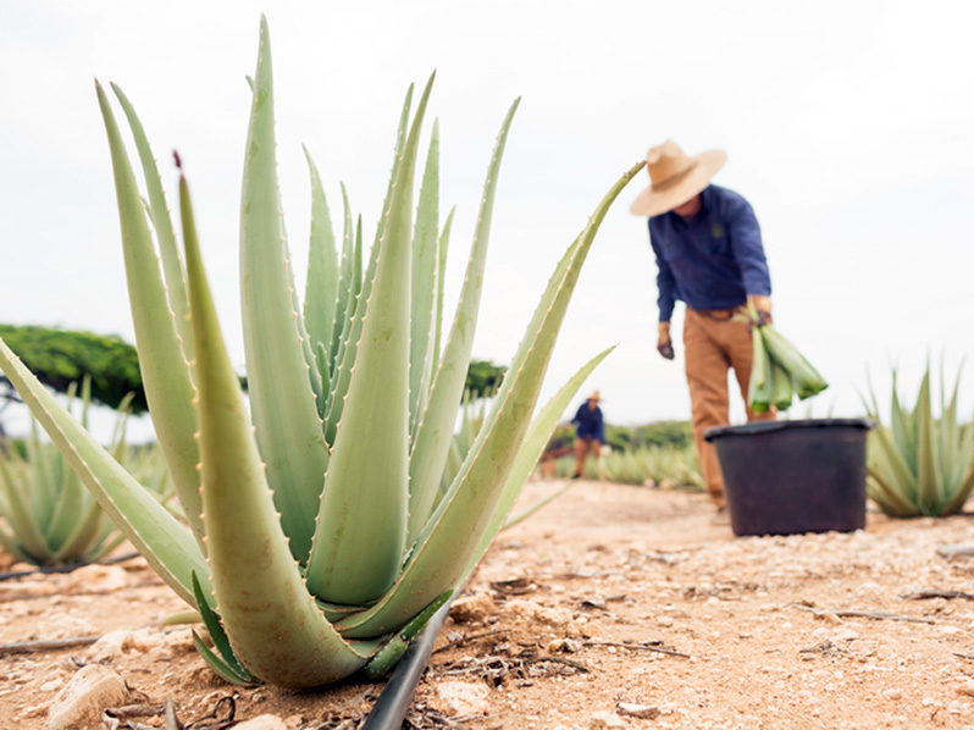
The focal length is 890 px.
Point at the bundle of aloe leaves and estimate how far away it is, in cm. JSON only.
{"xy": [778, 370], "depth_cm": 328.3}
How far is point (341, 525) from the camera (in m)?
1.438
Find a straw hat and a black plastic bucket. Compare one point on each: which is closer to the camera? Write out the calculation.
Straw hat: at (675, 177), depth ≈ 410.6 cm
Black plastic bucket: at (793, 475), depth ≈ 312.3 cm
Comparison: 312.3 < 410.6
Closer to the camera: black plastic bucket
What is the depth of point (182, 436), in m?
1.412
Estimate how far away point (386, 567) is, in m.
1.501
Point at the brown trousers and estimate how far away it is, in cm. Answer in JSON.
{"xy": [714, 383], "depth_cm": 410.4}
